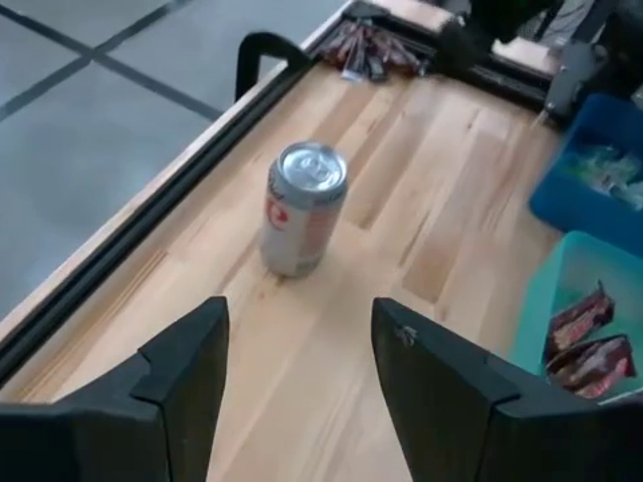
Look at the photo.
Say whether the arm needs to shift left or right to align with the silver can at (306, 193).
right
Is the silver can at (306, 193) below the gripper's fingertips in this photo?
no
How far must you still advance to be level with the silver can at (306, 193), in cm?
22.5
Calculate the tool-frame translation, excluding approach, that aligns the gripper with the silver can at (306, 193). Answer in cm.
right by 2.0 and down by 2.0
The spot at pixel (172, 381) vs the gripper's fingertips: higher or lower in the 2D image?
lower
